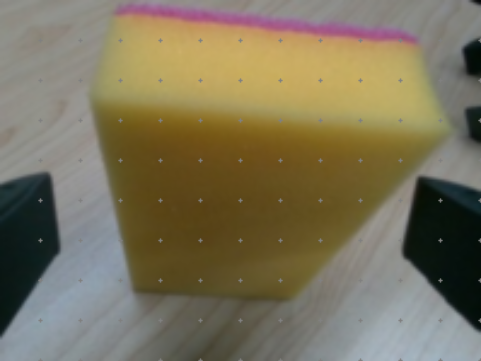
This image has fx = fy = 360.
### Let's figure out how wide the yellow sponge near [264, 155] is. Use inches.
2.6 inches

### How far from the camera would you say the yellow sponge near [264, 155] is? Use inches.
Estimated at 2.9 inches.

